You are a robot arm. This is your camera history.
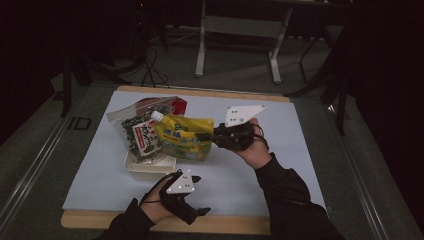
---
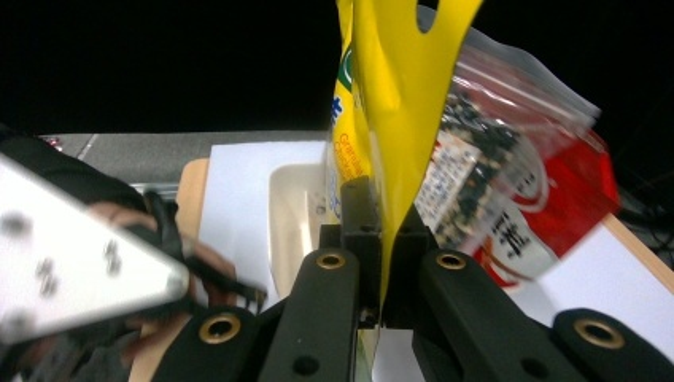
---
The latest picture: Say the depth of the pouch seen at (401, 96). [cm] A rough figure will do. about 7 cm
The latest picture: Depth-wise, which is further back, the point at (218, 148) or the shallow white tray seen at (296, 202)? the point at (218, 148)
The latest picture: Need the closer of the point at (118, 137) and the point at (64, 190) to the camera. the point at (64, 190)
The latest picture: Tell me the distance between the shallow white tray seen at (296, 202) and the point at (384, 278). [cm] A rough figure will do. about 28 cm
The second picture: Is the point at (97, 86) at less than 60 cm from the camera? no
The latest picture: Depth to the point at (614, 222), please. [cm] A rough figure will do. about 46 cm
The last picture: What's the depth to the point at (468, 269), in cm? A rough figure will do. about 7 cm
